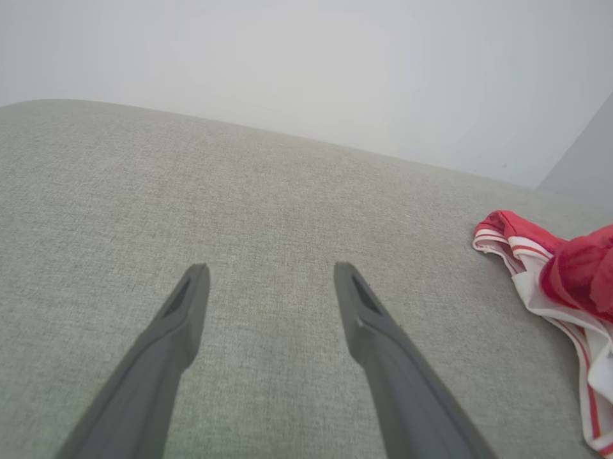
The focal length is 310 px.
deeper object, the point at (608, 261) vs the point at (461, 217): point at (461, 217)
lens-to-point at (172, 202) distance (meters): 0.230
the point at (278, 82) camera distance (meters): 0.554
